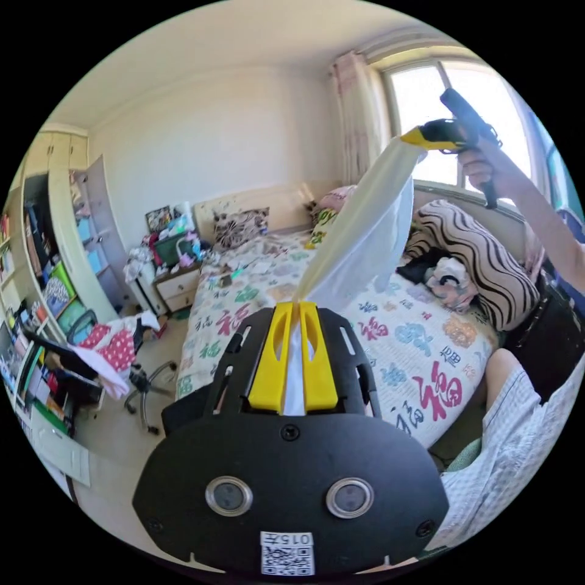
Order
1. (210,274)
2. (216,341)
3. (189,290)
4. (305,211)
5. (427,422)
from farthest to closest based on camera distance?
1. (305,211)
2. (189,290)
3. (210,274)
4. (216,341)
5. (427,422)

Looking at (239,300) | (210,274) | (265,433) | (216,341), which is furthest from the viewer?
(210,274)

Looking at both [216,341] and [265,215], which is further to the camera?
[265,215]

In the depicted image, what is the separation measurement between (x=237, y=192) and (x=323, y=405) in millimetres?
2638

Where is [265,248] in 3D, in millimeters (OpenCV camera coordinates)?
(-343, -553, 1831)

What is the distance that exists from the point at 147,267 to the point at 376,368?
2.544 meters

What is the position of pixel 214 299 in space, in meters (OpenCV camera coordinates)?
(-0.639, 0.004, 1.234)

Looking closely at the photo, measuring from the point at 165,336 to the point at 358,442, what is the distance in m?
2.338

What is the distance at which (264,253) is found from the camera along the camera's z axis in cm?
182.3

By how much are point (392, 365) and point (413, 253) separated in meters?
1.255

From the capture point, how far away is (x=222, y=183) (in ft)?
6.343

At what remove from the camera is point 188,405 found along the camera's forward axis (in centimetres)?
46.6

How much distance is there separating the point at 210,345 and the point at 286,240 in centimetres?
165.5

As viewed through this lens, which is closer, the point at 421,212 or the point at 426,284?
the point at 426,284

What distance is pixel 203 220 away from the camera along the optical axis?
2.000 m

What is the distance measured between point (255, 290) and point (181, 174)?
2.129 meters

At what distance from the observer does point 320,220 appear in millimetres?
2034

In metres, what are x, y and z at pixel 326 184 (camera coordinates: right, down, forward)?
(0.465, -1.807, 2.351)

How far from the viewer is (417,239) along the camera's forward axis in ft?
4.406

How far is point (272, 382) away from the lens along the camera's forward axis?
6.8cm

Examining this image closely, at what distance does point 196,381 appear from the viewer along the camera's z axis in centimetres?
67.4

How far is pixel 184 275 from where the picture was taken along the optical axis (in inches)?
69.51
